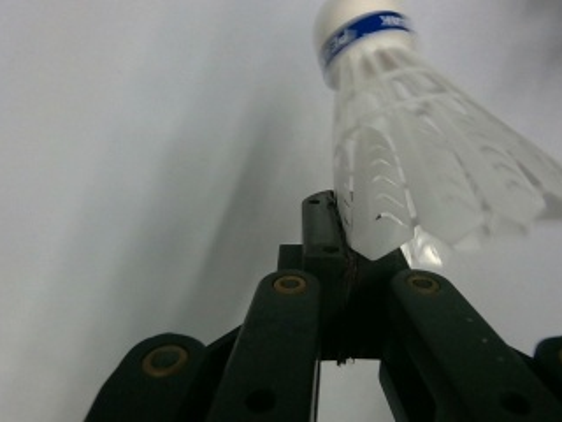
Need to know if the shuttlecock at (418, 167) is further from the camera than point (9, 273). No
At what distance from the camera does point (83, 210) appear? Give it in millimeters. 206 millimeters
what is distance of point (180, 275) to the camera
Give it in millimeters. 201 millimeters
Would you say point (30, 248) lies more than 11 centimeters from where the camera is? Yes
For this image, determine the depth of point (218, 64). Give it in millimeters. 207 millimeters
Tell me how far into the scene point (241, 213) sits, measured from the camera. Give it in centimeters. 20.2 centimeters
